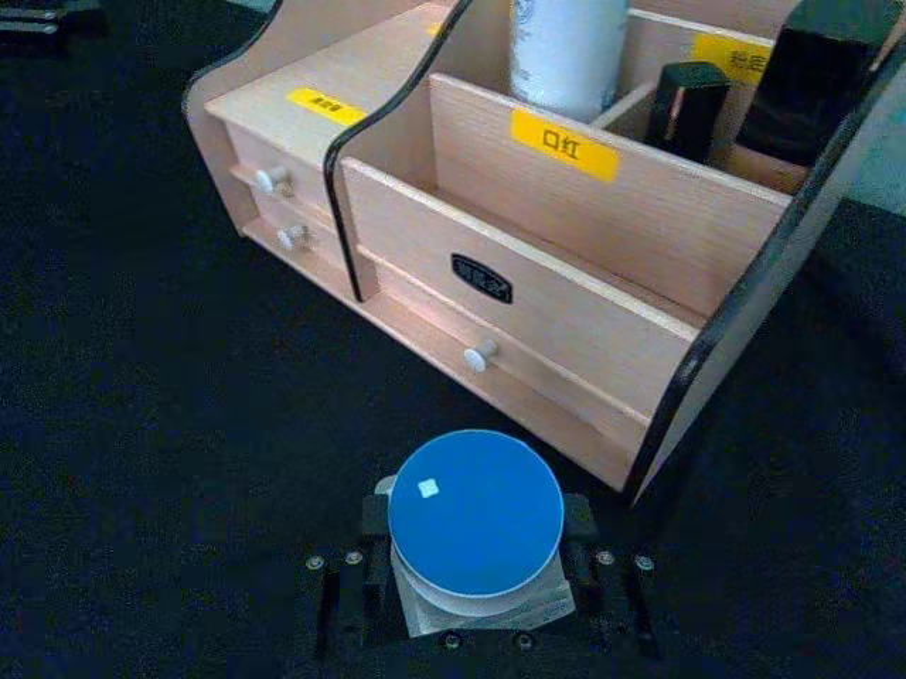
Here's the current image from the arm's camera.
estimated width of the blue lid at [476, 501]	4.7 centimetres
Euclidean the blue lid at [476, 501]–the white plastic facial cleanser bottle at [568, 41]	17.0 centimetres
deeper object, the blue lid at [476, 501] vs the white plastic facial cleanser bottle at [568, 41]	the white plastic facial cleanser bottle
